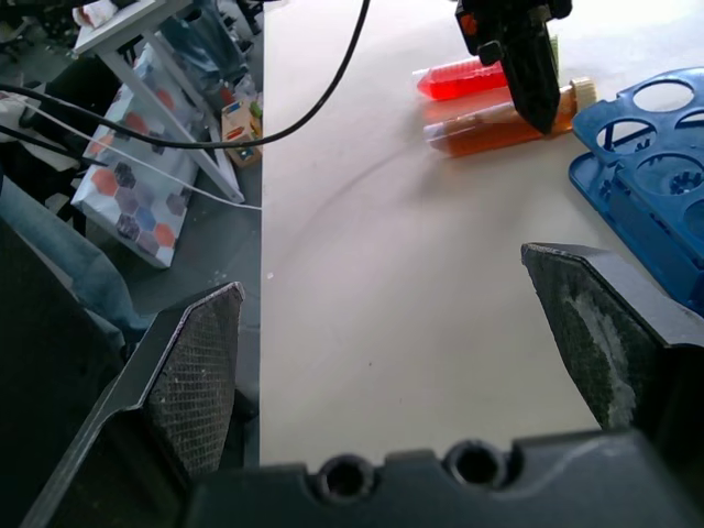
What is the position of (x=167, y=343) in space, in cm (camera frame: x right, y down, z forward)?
(-2.9, 1.3, 7.0)

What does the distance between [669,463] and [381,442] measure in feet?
0.578

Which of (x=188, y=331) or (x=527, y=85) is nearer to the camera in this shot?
(x=188, y=331)

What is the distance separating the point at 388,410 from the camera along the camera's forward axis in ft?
0.760

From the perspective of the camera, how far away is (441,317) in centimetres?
25.4

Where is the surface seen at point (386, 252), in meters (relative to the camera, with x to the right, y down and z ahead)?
(0.027, -0.007, 0.296)

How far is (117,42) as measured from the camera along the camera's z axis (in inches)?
44.47

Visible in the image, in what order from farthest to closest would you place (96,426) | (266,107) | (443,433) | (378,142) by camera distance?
(266,107)
(378,142)
(443,433)
(96,426)

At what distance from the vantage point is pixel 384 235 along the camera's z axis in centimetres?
30.6

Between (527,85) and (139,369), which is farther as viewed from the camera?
(527,85)

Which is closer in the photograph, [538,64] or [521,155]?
[538,64]

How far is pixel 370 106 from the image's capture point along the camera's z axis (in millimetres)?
402

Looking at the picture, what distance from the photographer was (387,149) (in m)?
0.360

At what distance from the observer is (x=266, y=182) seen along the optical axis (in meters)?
0.384

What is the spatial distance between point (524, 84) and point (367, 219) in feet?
0.438

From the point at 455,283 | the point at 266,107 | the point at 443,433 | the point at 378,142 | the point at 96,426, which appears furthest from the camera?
the point at 266,107

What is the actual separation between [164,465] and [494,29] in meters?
0.279

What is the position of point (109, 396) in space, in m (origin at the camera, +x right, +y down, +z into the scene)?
(-0.034, 0.019, 0.061)

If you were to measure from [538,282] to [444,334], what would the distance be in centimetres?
15.5

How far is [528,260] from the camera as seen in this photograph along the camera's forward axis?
4.04 inches

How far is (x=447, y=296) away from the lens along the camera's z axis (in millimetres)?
261

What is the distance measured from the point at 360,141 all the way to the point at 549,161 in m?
0.154

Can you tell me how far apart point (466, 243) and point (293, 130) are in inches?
8.22
